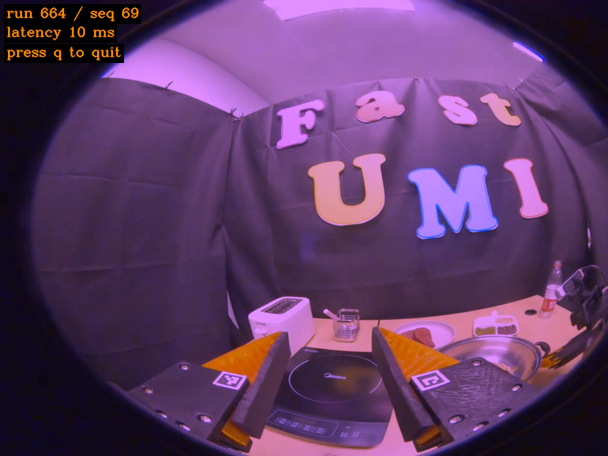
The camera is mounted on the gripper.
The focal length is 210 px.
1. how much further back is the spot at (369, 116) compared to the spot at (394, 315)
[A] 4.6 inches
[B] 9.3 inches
A
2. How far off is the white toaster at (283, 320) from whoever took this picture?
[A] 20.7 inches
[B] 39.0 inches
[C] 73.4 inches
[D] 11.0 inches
A
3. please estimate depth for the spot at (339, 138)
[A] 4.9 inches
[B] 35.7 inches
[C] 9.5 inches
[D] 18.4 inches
B
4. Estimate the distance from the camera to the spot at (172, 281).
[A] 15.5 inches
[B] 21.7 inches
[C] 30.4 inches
C
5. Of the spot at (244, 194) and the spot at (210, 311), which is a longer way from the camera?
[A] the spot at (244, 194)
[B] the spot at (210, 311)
A
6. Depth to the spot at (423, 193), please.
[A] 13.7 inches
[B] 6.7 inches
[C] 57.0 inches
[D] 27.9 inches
D
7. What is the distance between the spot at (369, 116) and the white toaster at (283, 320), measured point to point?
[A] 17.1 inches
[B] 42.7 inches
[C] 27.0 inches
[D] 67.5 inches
B
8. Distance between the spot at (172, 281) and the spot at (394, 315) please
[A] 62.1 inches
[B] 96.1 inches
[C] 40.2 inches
C
